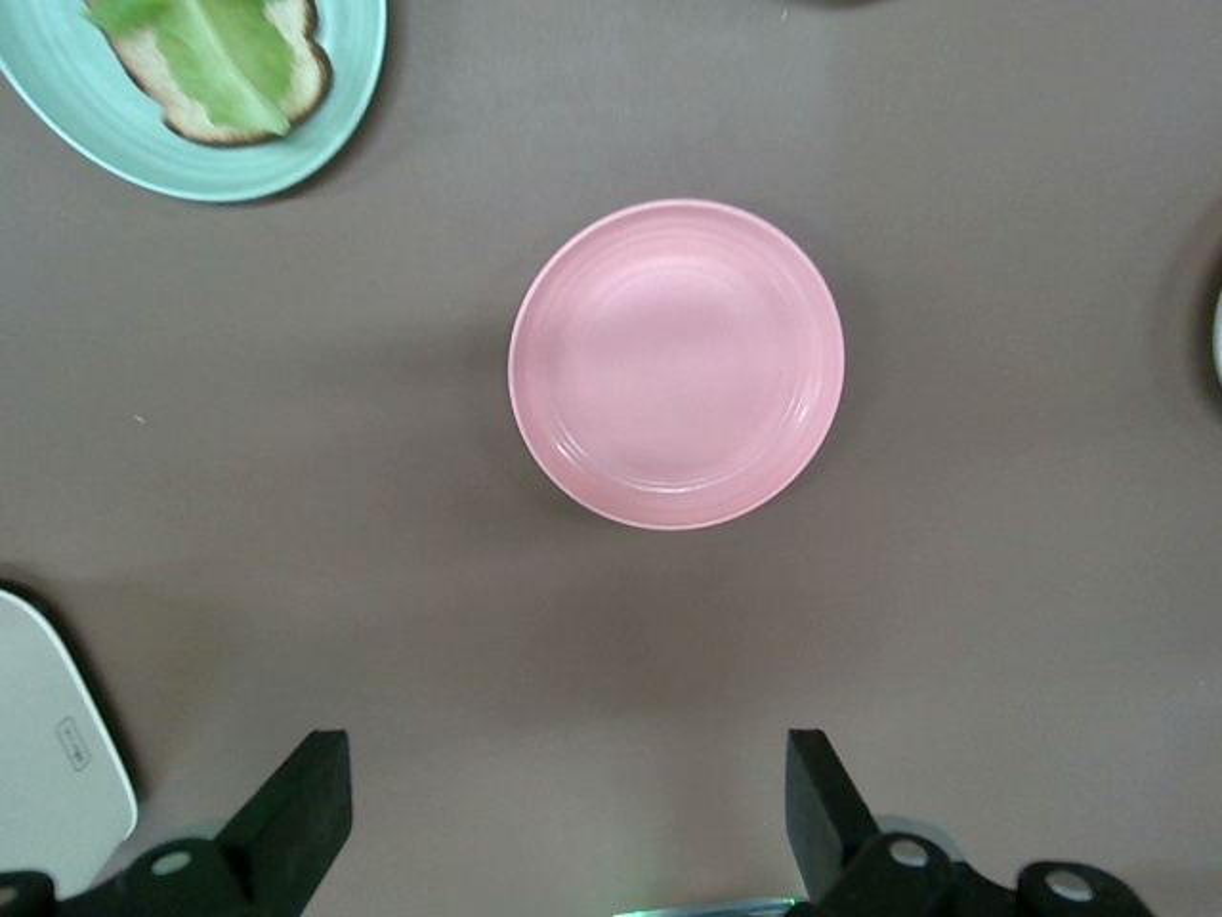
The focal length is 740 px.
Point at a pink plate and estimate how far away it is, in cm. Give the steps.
Pixel: (676, 348)
Edge pixels: (510, 364), (842, 364)
Apparent span = 842 - 510 = 332 px
Physical span ~ 19.6 cm
Distance from the camera = focal length * physical span / apparent span = 740 * 19.6 / 332 = 43.7 cm
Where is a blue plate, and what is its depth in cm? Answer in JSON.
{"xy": [58, 58], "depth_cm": 37.6}
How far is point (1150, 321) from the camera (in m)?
0.457
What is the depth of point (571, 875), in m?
0.600
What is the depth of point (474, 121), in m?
0.403
